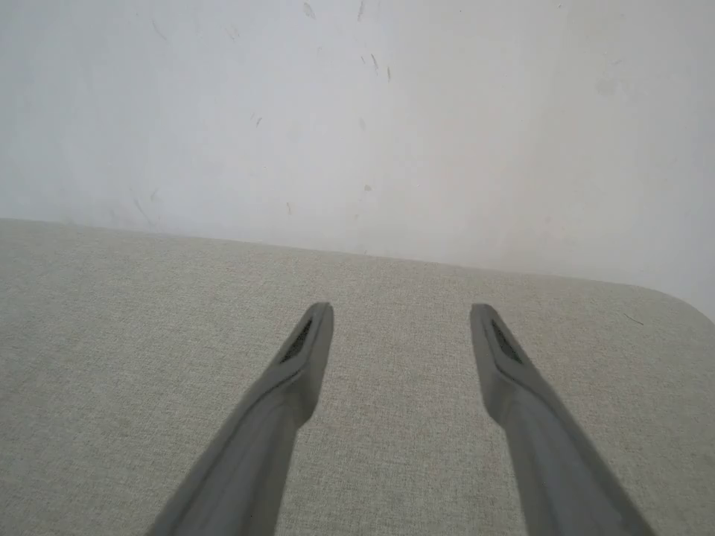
(1) What's the camera's distance to the point at 289,111?
[1] 0.725 m
[2] 0.503 m
Solution: 2
(2) Which of the two, the point at 120,261 or the point at 347,438, is further from the camera?
[1] the point at 347,438
[2] the point at 120,261
Solution: 2
(3) Looking at this photo, is the point at 351,74 farther from the camera than the point at 290,160?
[1] Yes
[2] No
Solution: 2
(4) What depth does the camera see the point at 45,280 at?
[1] 0.180 m
[2] 0.394 m
Solution: 2
(5) Could you estimate how far the point at 248,33 is from the camera?
[1] 4.851 m
[2] 1.010 m
[3] 2.213 m
[4] 0.461 m
Solution: 4
